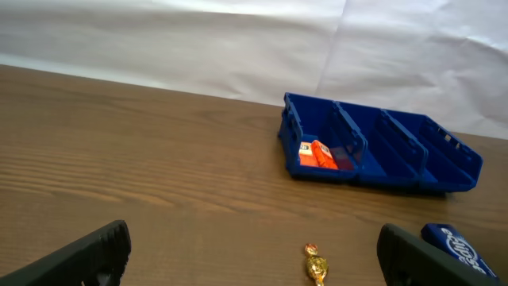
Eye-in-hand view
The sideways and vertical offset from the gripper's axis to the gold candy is 6.3 centimeters right and 15.7 centimeters down.
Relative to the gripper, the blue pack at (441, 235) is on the right.
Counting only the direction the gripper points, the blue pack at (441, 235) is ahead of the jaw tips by 17.8 centimeters.
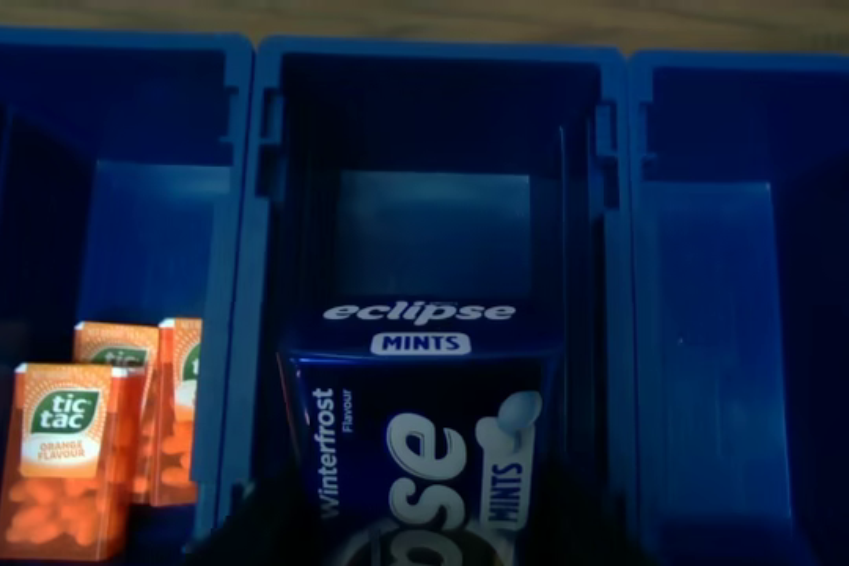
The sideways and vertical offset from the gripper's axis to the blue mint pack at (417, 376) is 0.2 centimeters left and 3.4 centimeters up.
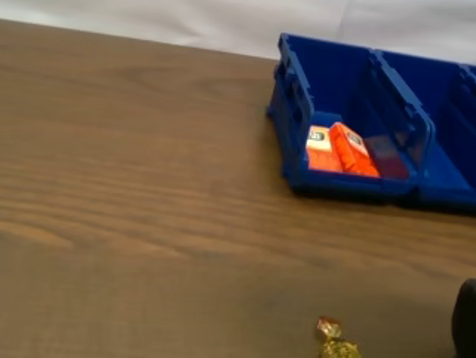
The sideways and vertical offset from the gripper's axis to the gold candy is 6.4 centimeters right and 15.7 centimeters down.
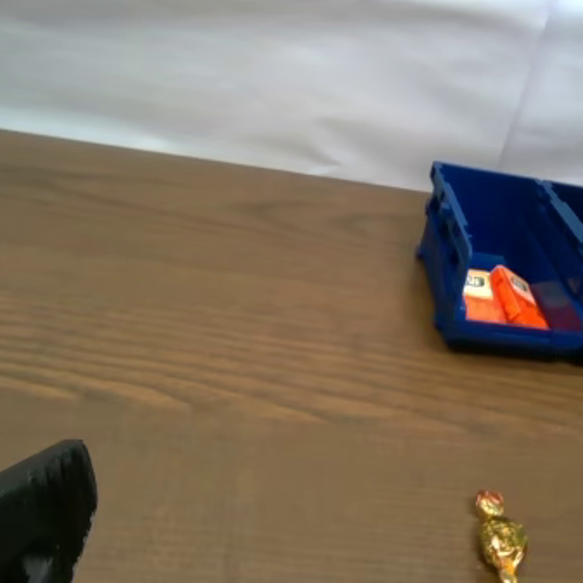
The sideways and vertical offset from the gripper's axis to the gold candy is 6.4 centimeters right and 15.7 centimeters down.
